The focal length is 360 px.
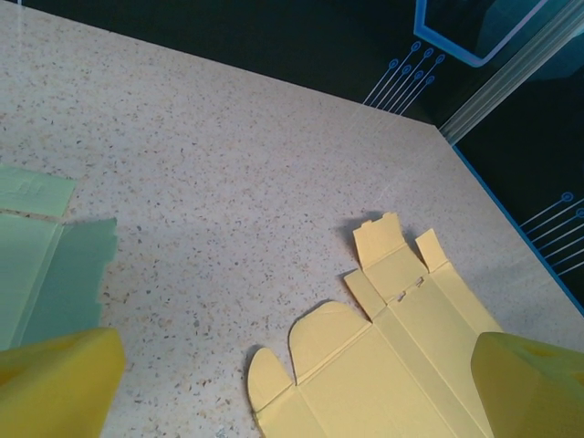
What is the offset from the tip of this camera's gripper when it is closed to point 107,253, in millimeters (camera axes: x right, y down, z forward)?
(-111, -14, 116)

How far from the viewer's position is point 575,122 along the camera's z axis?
2.098 ft

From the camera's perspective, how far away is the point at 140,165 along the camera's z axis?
0.992ft

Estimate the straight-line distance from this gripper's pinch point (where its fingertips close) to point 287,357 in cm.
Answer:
18.6

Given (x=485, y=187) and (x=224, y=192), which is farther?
(x=485, y=187)

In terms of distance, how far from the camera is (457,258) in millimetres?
484

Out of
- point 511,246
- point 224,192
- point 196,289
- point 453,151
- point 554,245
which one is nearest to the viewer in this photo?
point 196,289

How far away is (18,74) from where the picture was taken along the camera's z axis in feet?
0.966

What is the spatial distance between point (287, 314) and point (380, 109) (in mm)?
515

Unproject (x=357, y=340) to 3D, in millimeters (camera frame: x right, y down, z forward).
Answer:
(57, 106, 308)

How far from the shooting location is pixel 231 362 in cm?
24.0

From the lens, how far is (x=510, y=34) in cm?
64.0

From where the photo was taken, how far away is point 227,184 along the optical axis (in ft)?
1.123

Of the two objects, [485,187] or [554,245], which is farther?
[485,187]

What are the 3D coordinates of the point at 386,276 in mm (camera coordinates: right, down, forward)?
(101, 63, 380)

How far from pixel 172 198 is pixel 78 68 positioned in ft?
0.541

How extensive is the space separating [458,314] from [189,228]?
31.8 cm

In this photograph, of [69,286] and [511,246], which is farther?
[511,246]

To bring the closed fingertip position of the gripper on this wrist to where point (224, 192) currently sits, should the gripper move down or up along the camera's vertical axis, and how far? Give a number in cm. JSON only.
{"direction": "up", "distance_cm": 5.8}

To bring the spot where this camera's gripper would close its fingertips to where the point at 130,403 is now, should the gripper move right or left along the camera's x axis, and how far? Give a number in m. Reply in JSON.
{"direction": "left", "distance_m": 0.092}

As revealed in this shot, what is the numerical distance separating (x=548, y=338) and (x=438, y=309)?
21.9 centimetres

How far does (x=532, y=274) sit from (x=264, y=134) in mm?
497

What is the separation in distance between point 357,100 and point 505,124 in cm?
34.0

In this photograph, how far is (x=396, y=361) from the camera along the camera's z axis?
1.037 ft

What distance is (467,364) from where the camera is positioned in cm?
36.4

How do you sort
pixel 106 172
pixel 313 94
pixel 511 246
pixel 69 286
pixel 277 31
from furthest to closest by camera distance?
1. pixel 511 246
2. pixel 313 94
3. pixel 277 31
4. pixel 106 172
5. pixel 69 286

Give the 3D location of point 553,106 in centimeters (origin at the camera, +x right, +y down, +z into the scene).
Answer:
(49.5, -21.2, 66.5)
